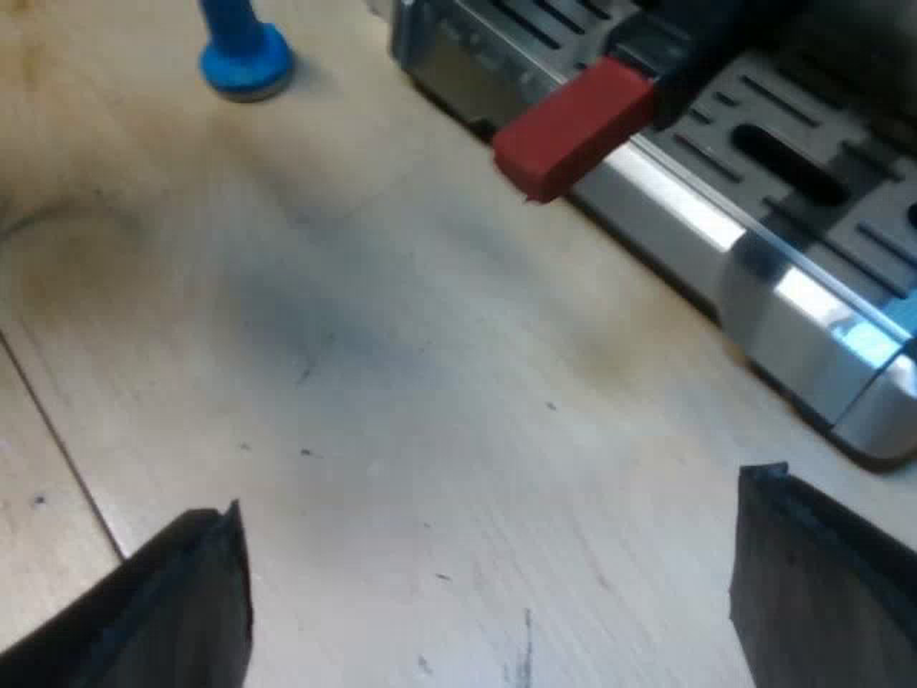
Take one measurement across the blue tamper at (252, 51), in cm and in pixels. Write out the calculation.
Physical size ≈ 4.9 cm
Endpoints: (201, 51), (293, 51)
Size in the image = 293 − 201 = 92 px
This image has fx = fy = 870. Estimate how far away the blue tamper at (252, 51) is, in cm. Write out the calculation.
Depth = focal length × physical size / size in the image = 870 × 4.9 / 92 = 46.3 cm
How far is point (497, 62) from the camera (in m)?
0.409
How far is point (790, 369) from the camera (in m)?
0.344
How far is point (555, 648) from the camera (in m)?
0.320
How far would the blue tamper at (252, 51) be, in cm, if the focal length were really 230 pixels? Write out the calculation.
Depth = focal length × physical size / size in the image = 230 × 4.9 / 92 = 12.2 cm
